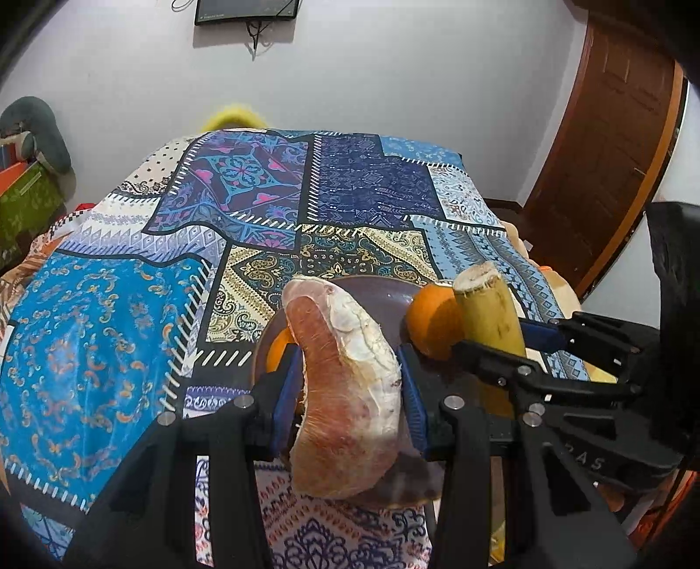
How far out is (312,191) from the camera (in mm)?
368

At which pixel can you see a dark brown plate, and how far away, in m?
(381, 298), 0.237 m

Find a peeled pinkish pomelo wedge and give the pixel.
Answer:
(346, 394)

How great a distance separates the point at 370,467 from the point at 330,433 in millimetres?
21

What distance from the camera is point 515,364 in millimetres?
106

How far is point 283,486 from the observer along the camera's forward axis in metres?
0.125

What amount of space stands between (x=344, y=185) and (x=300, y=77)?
881 millimetres

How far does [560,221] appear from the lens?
143.2 cm

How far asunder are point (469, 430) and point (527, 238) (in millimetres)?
2059

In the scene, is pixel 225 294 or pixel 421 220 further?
pixel 421 220

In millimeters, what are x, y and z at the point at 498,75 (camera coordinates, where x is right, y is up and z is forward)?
(839, 1176, 1012)

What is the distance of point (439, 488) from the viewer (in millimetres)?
125

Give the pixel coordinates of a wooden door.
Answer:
[613, 153]

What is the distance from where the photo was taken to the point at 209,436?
5.8 centimetres

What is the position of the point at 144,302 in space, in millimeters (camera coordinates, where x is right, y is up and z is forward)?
(-182, -17, 185)

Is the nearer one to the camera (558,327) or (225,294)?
(558,327)

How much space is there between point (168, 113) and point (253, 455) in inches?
50.01

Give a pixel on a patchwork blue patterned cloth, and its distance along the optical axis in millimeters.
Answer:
(131,328), 164 millimeters

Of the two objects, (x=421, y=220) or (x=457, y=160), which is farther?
(x=457, y=160)

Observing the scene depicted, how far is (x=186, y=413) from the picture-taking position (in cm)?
14.1

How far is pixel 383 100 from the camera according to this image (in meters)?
1.049
